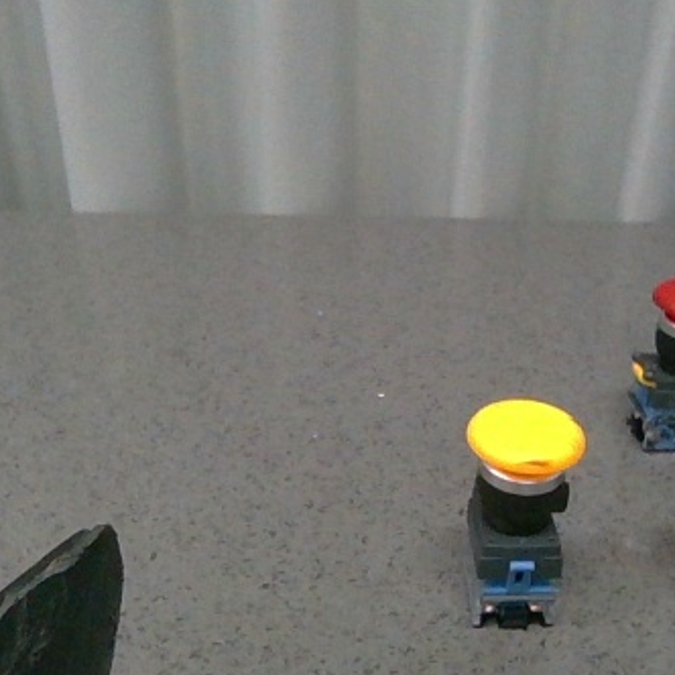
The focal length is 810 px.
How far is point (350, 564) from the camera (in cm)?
31.9
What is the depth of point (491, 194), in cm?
67.7
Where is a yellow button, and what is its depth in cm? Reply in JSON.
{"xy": [523, 438], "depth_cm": 26.6}
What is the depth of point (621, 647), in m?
0.28
